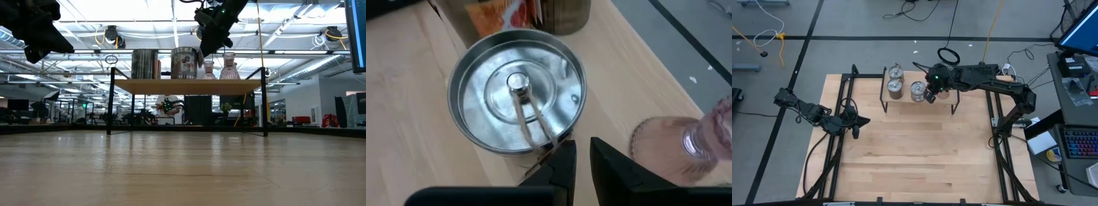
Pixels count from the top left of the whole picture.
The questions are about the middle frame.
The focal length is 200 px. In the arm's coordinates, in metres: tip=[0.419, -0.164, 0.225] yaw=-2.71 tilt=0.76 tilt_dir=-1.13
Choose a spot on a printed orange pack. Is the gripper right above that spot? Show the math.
Printed orange pack: pixel (507, 15)
Where the gripper would land: (569, 177)
Error right in the image ≈ -0.058 m
Error up in the image ≈ 0.111 m
Image right, in the arm's axes = (cos(yaw), sin(yaw)) = (cos(-2.71), sin(-2.71)) = (-0.908, -0.418)
Image up, in the arm's axes = (-sin(yaw), cos(yaw)) = (0.418, -0.908)
Move = error right × image right + error up × image up = -0.058 × (-0.908, -0.418) + 0.111 × (0.418, -0.908) = (0.099, -0.077) m
New position = tip + move = (0.419, -0.164) + (0.099, -0.077) = (0.518, -0.241) m
Length of the move = √(0.099² + (-0.077)²) = 0.125 m
Lined up (within 0.02 m)? 0.125 ≥ 0.02, so no
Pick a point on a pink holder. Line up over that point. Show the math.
Pink holder: pixel (675, 147)
Where the gripper would land: (569, 177)
Error right in the image ≈ 0.076 m
Error up in the image ≈ 0.008 m
Image right, in the arm's axes = (cos(yaw), sin(yaw)) = (cos(-2.71), sin(-2.71)) = (-0.908, -0.418)
Image up, in the arm's axes = (-sin(yaw), cos(yaw)) = (0.418, -0.908)
Move = error right × image right + error up × image up = 0.076 × (-0.908, -0.418) + 0.008 × (0.418, -0.908) = (-0.066, -0.039) m
New position = tip + move = (0.419, -0.164) + (-0.066, -0.039) = (0.353, -0.203) m
Length of the move = √((-0.066)² + (-0.039)²) = 0.077 m
Lined up already (within 0.02 m)? 0.077 ≥ 0.02, so no
